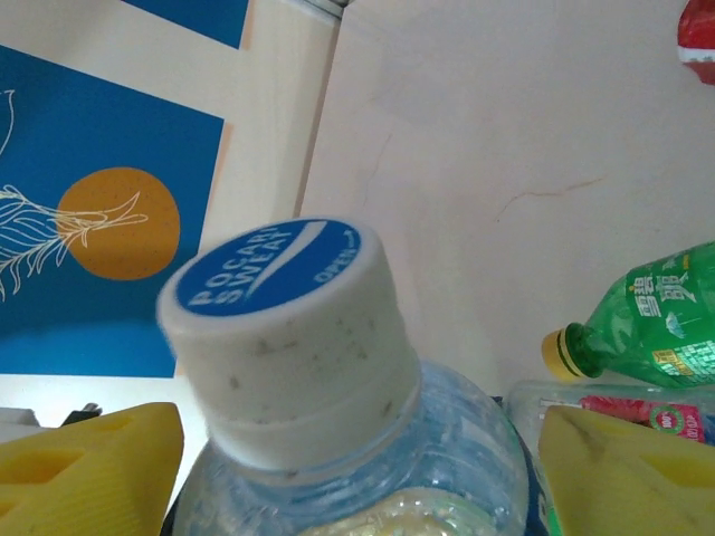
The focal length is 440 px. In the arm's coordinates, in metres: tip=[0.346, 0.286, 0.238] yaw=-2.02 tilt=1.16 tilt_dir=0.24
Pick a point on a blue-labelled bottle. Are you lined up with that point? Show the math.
Blue-labelled bottle: pixel (341, 436)
Spot straight below the gripper: (699, 421)
Error right in the image ≈ 0.014 m, after correcting for the viewing angle (in raw pixels, the point is left of the landing spot)
Error up in the image ≈ -0.001 m
Image right, in the arm's axes = (cos(yaw), sin(yaw)) = (cos(-2.02), sin(-2.02)) = (-0.434, -0.901)
Image up, in the arm's axes = (-sin(yaw), cos(yaw)) = (0.901, -0.434)
Move = error right · image right + error up · image up = 0.014 · (-0.434, -0.901) + (-0.001) · (0.901, -0.434) = (-0.007, -0.012) m
New position = tip + move = (0.346, 0.286) + (-0.007, -0.012) = (0.339, 0.274) m
Length of the move = √((-0.007)² + (-0.012)²) = 0.014 m
Lined up (within 0.02 m)? 0.014 < 0.02, so yes
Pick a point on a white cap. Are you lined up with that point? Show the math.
White cap: pixel (282, 323)
Spot straight below the gripper: (699, 421)
Error right in the image ≈ 0.023 m, after correcting for the viewing angle (in raw pixels, the point is left of the landing spot)
Error up in the image ≈ 0.015 m
Image right, in the arm's axes = (cos(yaw), sin(yaw)) = (cos(-2.02), sin(-2.02)) = (-0.434, -0.901)
Image up, in the arm's axes = (-sin(yaw), cos(yaw)) = (0.901, -0.434)
Move = error right · image right + error up · image up = 0.023 · (-0.434, -0.901) + 0.015 · (0.901, -0.434) = (0.004, -0.027) m
New position = tip + move = (0.346, 0.286) + (0.004, -0.027) = (0.350, 0.259) m
Length of the move = √(0.004² + (-0.027)²) = 0.027 m
Lined up (within 0.02 m)? 0.027 ≥ 0.02, so no
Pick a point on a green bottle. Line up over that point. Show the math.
Green bottle: pixel (649, 332)
Spot straight below the gripper: (699, 421)
Error right in the image ≈ -0.007 m
Error up in the image ≈ 0.039 m
Image right, in the arm's axes = (cos(yaw), sin(yaw)) = (cos(-2.02), sin(-2.02)) = (-0.434, -0.901)
Image up, in the arm's axes = (-sin(yaw), cos(yaw)) = (0.901, -0.434)
Move = error right · image right + error up · image up = -0.007 · (-0.434, -0.901) + 0.039 · (0.901, -0.434) = (0.038, -0.011) m
New position = tip + move = (0.346, 0.286) + (0.038, -0.011) = (0.384, 0.275) m
Length of the move = √(0.038² + (-0.011)²) = 0.040 m
Lined up before the move (within 0.02 m)? 0.040 ≥ 0.02, so no
